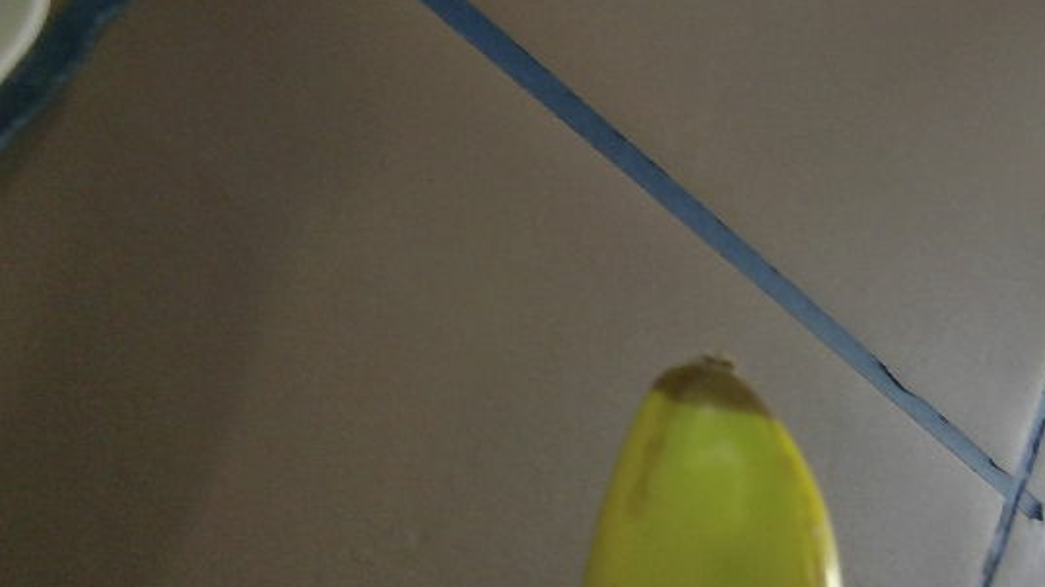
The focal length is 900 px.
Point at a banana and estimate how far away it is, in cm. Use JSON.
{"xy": [713, 580], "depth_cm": 12.7}
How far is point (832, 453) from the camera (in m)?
0.357
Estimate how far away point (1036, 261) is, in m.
0.433
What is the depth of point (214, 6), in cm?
23.1
